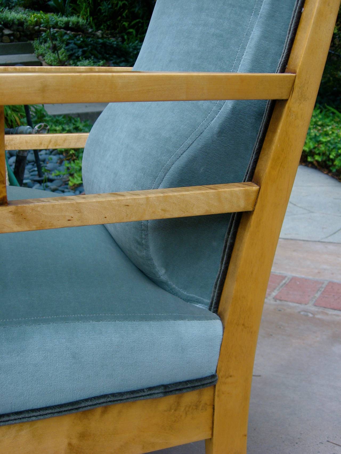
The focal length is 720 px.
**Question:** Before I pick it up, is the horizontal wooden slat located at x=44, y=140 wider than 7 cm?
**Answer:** No.

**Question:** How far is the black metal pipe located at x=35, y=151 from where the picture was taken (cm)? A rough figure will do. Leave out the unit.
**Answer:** 362

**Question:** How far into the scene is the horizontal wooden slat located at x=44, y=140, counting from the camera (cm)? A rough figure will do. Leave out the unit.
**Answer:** 208

